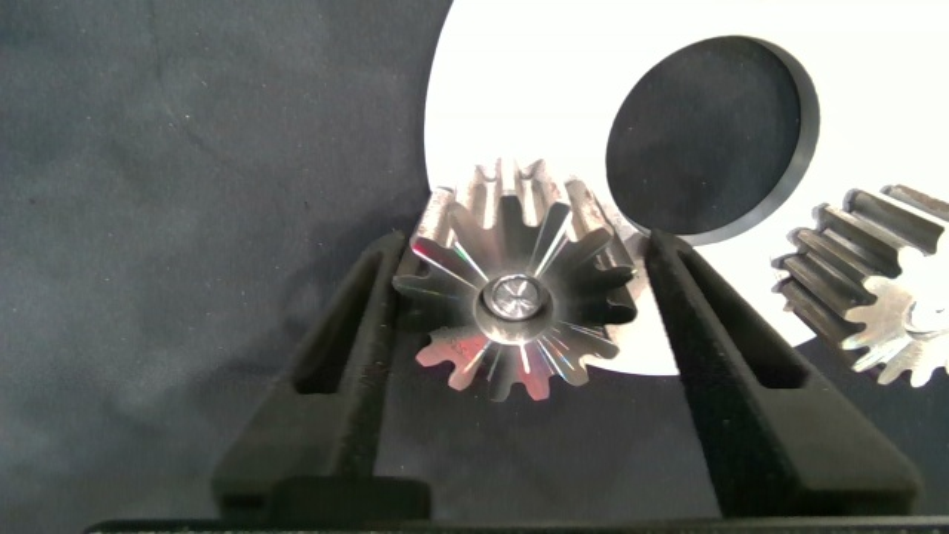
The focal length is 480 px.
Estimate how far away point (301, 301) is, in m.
0.146
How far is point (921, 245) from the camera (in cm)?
10.2
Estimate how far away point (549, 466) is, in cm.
17.7
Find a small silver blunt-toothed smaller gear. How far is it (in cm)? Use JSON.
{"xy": [865, 288], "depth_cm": 10.6}
